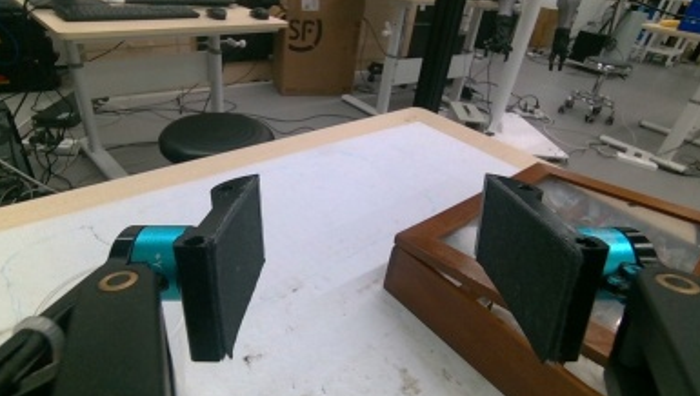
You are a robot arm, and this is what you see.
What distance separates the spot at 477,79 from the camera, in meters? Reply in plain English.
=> The spot at 477,79 is at a depth of 3.073 m.
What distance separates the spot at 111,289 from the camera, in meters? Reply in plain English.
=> The spot at 111,289 is at a depth of 0.063 m.
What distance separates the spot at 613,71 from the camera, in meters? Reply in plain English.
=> The spot at 613,71 is at a depth of 3.724 m.
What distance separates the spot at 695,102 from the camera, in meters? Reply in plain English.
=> The spot at 695,102 is at a depth of 2.258 m.
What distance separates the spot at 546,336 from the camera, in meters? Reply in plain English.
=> The spot at 546,336 is at a depth of 0.080 m.
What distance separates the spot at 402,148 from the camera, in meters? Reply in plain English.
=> The spot at 402,148 is at a depth of 0.617 m.
